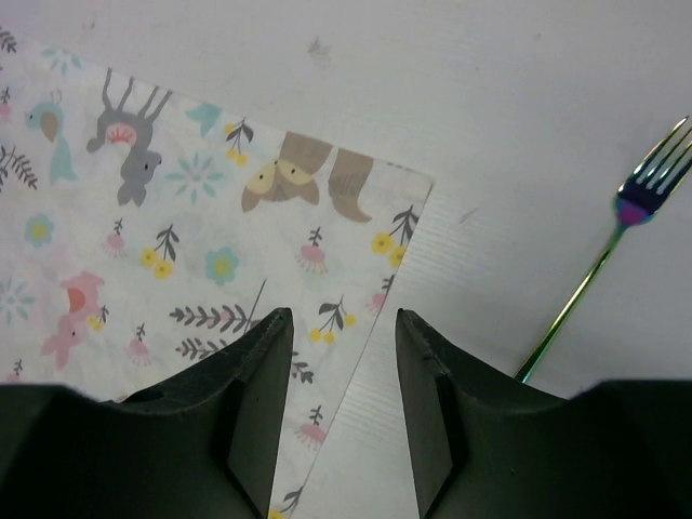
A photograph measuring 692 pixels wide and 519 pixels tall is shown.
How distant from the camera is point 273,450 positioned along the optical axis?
0.118 metres

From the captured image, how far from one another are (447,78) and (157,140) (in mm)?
213

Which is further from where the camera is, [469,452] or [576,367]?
[576,367]

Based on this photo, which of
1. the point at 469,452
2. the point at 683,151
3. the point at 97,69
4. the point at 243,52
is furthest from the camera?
the point at 97,69

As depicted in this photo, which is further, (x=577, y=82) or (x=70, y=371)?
(x=70, y=371)

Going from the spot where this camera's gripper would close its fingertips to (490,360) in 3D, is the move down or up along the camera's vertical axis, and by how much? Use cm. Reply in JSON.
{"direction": "down", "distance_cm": 4.2}

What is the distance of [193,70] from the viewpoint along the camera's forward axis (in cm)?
31.6

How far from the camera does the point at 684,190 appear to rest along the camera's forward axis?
241mm

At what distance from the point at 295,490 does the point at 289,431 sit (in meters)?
0.038

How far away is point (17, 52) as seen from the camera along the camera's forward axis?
35.4 cm

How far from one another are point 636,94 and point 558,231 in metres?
0.093

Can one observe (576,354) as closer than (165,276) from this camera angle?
Yes

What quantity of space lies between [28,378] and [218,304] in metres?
0.172

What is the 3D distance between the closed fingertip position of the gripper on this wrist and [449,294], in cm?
13.5

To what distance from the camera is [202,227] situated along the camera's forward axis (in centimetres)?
30.5

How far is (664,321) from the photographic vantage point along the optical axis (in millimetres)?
239

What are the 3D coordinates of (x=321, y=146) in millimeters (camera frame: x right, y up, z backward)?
(-14, 76, -290)

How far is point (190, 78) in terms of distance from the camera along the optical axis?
0.316 m

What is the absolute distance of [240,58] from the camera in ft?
1.013

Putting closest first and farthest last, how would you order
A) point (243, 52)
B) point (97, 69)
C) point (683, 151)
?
point (683, 151)
point (243, 52)
point (97, 69)

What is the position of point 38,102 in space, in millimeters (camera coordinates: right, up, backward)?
(-249, 128, -345)

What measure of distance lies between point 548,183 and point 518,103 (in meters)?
0.054

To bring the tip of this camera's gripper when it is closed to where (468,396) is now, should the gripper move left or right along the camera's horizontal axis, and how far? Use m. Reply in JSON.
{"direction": "right", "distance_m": 0.021}

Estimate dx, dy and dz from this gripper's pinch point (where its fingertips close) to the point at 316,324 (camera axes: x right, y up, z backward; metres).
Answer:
(-0.017, -0.024, -0.134)

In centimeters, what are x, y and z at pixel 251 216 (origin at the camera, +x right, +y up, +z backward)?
(-6.3, 2.9, -29.7)

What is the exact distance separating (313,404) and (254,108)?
0.686ft

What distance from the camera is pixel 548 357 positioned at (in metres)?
0.251
